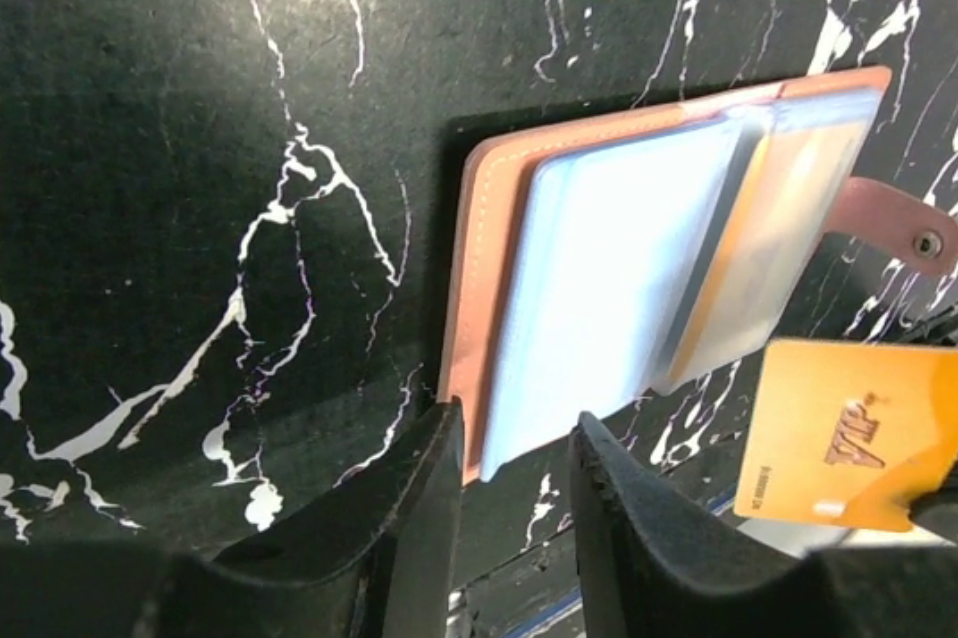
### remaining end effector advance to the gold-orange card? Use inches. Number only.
0.7

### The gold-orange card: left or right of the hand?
right

